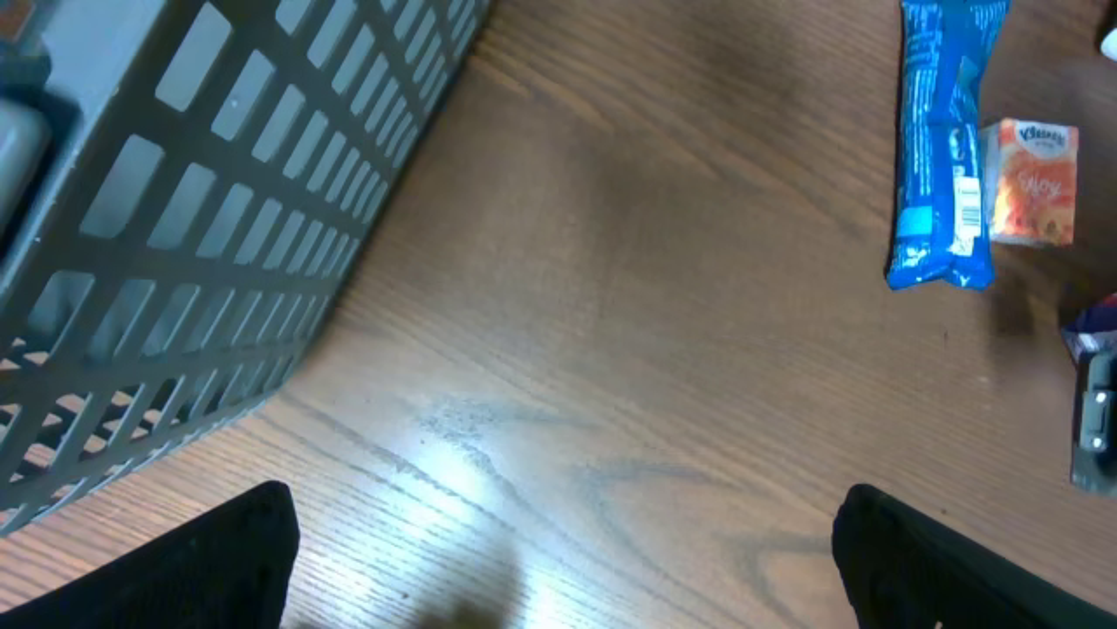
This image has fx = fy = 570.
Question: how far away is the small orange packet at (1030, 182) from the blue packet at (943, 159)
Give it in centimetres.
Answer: approximately 5.8 cm

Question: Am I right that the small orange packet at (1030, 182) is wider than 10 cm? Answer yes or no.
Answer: no

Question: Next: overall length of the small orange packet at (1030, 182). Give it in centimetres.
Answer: approximately 7.7 cm

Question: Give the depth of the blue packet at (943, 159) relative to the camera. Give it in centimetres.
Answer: approximately 34.9 cm

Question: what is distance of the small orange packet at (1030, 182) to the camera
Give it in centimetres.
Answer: approximately 35.1 cm

